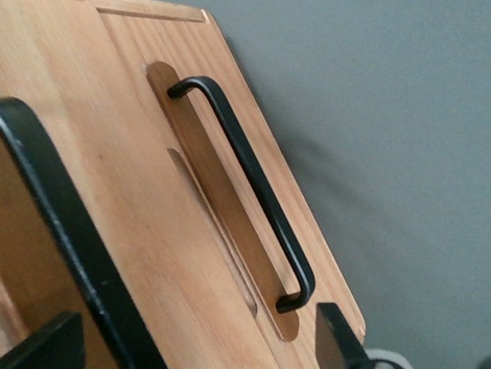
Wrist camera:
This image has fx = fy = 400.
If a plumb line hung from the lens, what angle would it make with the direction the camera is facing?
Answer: 31 deg.
